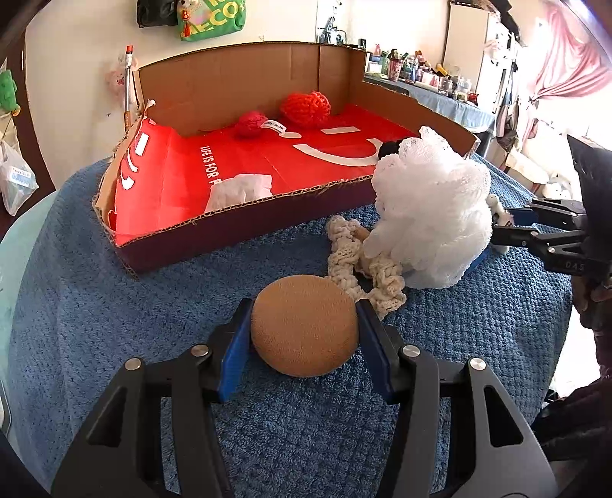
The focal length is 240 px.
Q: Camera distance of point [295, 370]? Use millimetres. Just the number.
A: 93
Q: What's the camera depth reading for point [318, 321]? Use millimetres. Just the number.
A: 104
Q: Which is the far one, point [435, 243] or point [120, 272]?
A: point [120, 272]
